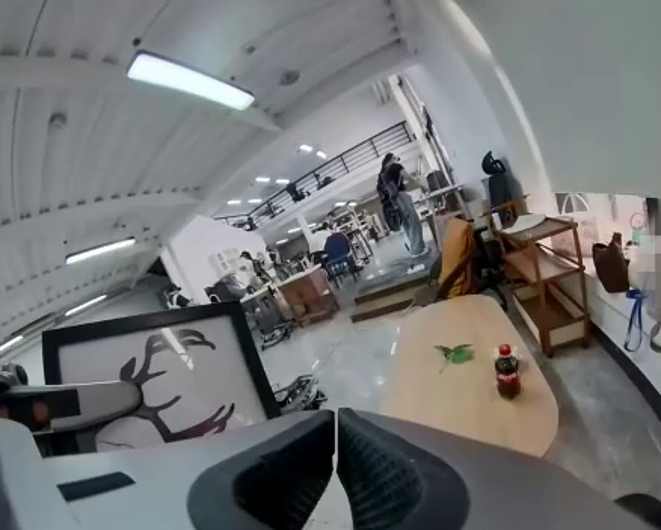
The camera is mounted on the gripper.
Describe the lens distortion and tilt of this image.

Wide-angle distortion, with a tilted view

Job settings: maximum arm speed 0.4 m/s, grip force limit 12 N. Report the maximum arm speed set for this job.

0.4 m/s

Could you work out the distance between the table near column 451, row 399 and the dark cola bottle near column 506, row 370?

20 cm

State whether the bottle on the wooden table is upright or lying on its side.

The bottle is standing upright.

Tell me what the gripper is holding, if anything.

The gripper isn't holding anything; its jaws look closed and empty.

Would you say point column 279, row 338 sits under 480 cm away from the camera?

yes

